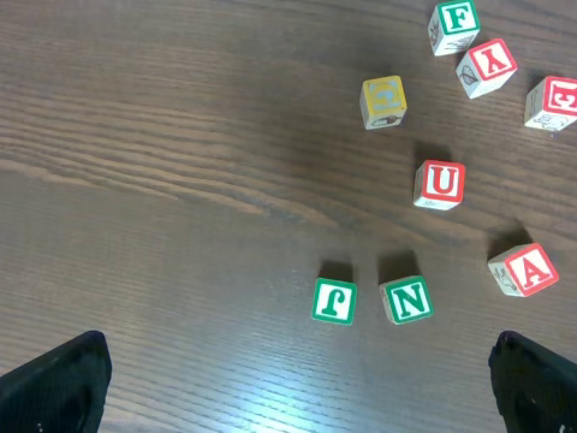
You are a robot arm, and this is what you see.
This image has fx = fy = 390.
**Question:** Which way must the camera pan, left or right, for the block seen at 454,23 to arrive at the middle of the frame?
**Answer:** right

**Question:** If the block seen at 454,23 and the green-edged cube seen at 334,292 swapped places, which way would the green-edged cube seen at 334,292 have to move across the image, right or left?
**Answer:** right

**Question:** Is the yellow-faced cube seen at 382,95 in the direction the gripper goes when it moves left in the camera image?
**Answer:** no

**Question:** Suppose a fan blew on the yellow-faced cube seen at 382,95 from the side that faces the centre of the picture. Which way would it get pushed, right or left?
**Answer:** right

